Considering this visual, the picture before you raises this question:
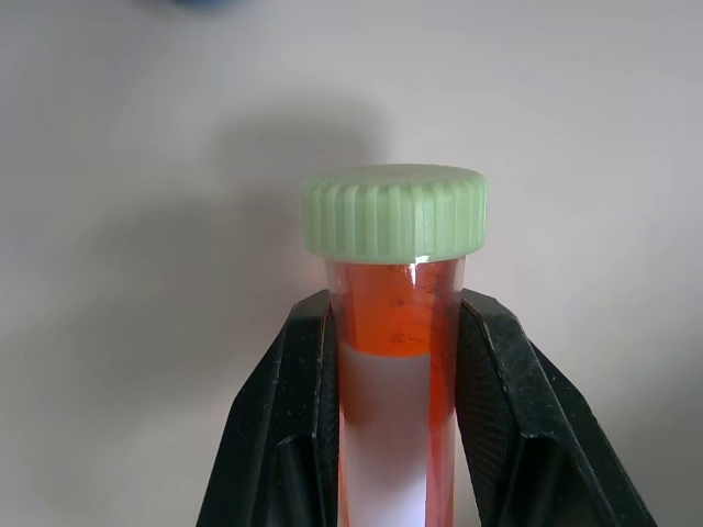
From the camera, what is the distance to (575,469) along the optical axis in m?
0.056

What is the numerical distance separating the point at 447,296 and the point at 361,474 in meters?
0.042

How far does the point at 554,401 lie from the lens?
0.205 feet

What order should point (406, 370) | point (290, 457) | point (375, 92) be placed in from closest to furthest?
1. point (290, 457)
2. point (406, 370)
3. point (375, 92)

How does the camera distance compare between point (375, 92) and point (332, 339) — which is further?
point (375, 92)

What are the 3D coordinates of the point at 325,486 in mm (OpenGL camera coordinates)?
(-4, -33, -64)

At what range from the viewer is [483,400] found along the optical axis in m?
0.071

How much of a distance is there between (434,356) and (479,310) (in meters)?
0.012

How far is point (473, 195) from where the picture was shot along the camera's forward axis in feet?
0.244

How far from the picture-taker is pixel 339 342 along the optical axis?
0.085 metres

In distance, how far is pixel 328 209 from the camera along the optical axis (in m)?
0.074

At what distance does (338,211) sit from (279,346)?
2.5cm

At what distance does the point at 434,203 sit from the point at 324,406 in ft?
0.119

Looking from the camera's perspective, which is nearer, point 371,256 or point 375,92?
point 371,256

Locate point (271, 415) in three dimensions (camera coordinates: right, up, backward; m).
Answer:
(-0.012, -0.021, -0.062)

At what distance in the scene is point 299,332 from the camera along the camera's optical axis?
7.7cm

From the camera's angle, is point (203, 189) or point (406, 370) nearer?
point (406, 370)

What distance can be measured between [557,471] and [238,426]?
4.4 centimetres

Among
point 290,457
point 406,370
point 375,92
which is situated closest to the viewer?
point 290,457

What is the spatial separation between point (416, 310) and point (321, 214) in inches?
0.93

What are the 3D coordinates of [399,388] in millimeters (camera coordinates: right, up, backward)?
(8, -23, -81)

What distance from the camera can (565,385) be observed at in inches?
2.56

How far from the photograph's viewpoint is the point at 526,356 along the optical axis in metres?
0.069
